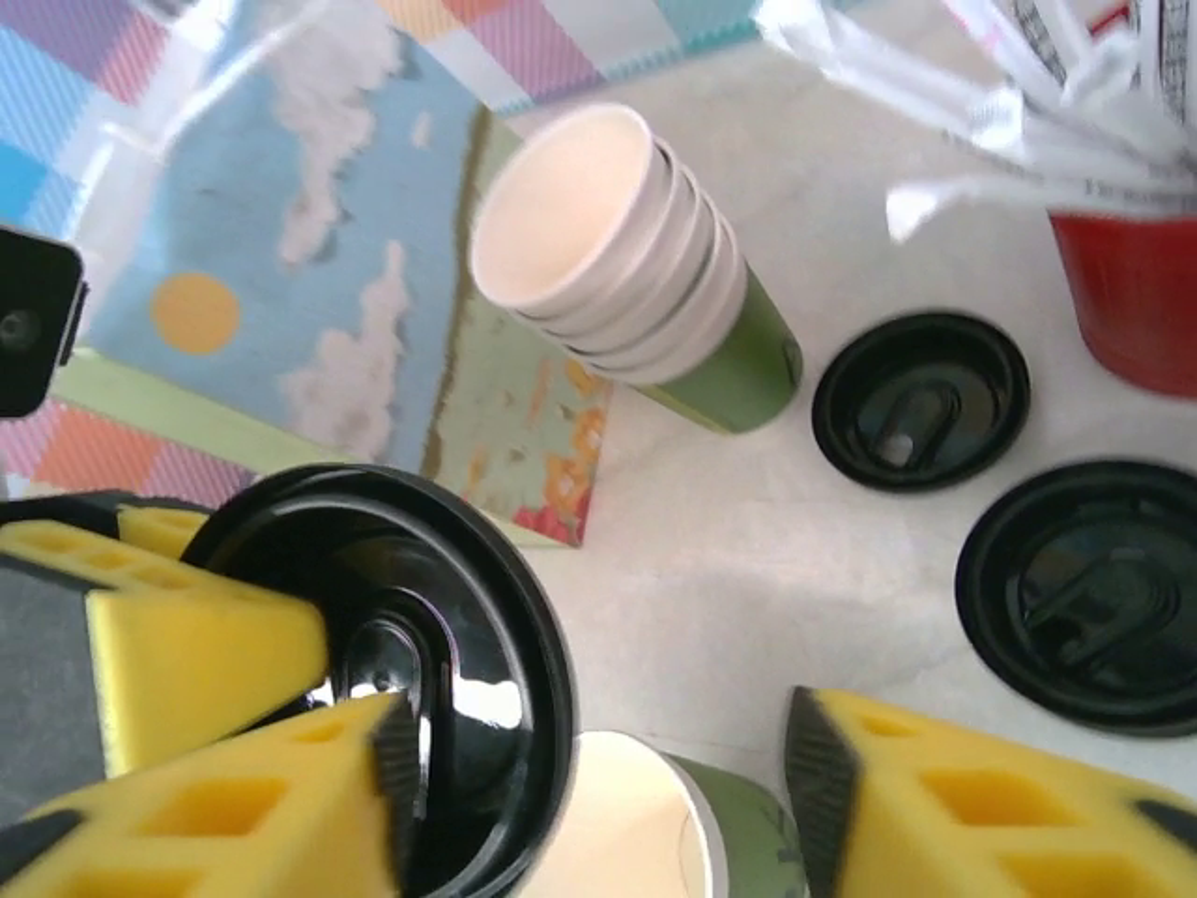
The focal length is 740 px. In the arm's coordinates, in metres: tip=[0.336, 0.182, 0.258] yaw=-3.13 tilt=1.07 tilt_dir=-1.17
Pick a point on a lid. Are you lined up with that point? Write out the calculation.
Lid: pixel (429, 637)
Where the gripper would land if lowered straight down: (989, 798)
Offset right in the picture ≈ -0.049 m
Offset up in the picture ≈ 0.022 m
Picture right, in the arm's axes = (cos(yaw), sin(yaw)) = (cos(-3.13), sin(-3.13)) = (-1.000, -0.012)
Picture up, in the arm's axes = (-sin(yaw), cos(yaw)) = (0.012, -1.000)
Move = offset right × picture right + offset up × picture up = -0.049 × (-1.000, -0.012) + 0.022 × (0.012, -1.000) = (0.049, -0.021) m
New position = tip + move = (0.336, 0.182) + (0.049, -0.021) = (0.385, 0.161) m
Distance to move = √(0.049² + (-0.021)²) = 0.053 m
Lined up (within 0.02 m)? 0.053 ≥ 0.02, so no
